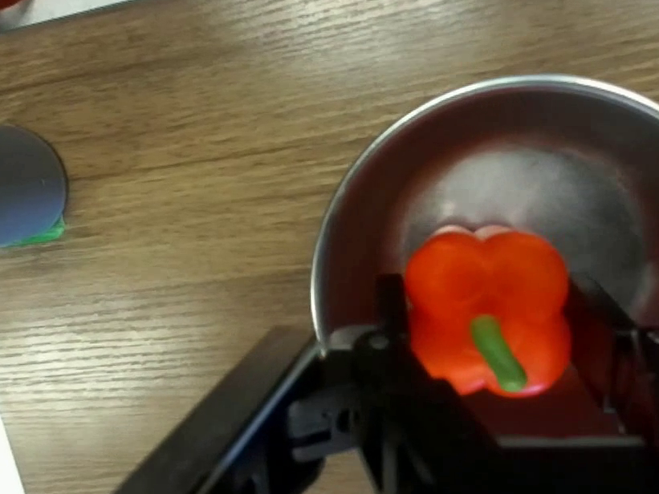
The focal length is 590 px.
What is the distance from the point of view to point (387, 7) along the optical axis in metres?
0.193

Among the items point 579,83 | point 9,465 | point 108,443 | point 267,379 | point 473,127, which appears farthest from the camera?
point 9,465

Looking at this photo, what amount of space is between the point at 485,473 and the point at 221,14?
0.184 m

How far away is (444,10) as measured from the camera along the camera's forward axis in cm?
18.8

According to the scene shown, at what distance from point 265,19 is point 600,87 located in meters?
0.116

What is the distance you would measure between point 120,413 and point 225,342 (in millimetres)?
62

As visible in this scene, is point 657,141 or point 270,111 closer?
point 657,141

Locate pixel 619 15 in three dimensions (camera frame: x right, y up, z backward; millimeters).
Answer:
(89, 71, -174)

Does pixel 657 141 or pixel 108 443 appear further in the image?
pixel 108 443

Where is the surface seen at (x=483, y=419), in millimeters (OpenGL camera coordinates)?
(50, -56, -187)

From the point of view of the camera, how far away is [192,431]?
97 millimetres

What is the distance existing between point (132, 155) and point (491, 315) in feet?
0.502

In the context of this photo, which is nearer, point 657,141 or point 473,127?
point 657,141

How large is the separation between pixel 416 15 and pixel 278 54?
49 millimetres

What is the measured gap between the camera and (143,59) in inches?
8.77

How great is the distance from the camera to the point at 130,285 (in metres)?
0.245

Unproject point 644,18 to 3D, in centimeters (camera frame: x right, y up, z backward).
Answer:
(9.6, 7.0, -17.2)

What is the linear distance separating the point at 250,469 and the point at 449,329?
0.231 ft

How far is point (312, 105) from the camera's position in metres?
0.208

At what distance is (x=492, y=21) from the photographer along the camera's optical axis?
0.185 metres

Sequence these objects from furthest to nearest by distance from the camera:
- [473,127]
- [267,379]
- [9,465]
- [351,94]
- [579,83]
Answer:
[9,465] → [351,94] → [473,127] → [579,83] → [267,379]

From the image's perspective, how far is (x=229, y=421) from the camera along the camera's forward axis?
99mm

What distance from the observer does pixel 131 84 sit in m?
0.226
